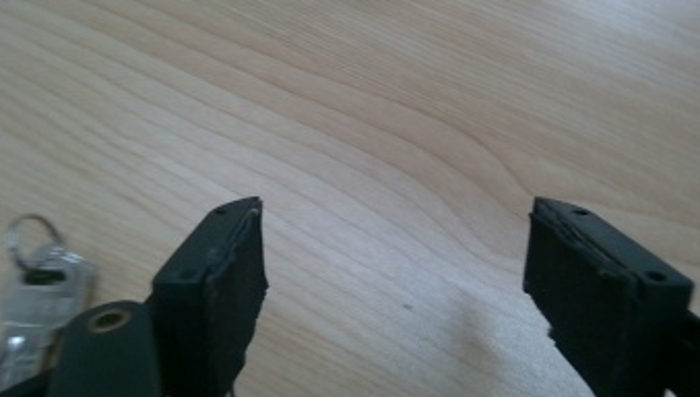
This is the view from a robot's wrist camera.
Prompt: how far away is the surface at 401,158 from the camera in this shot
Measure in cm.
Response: Its depth is about 15.8 cm.

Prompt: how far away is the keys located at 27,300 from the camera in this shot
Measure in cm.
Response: Its depth is about 13.3 cm.

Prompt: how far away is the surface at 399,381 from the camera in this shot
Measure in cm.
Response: Its depth is about 12.8 cm.

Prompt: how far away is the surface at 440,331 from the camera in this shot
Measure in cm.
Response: Its depth is about 13.3 cm.

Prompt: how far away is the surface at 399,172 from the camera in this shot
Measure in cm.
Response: Its depth is about 15.6 cm.

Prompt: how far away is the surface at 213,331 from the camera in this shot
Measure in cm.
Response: Its depth is about 6.9 cm.

